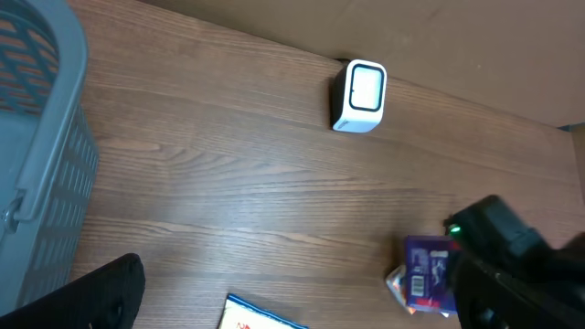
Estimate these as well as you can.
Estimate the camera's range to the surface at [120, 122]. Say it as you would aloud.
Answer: Four hundred sixty-four millimetres
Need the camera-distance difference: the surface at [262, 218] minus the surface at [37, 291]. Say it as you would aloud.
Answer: Two hundred fifty millimetres
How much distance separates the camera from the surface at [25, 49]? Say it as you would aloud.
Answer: Two hundred seventy-three millimetres
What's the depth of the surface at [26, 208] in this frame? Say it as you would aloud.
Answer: One hundred ninety-two millimetres
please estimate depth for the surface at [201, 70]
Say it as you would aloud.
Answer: Five hundred thirty millimetres
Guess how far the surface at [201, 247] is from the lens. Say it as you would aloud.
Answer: Four hundred seventy-one millimetres
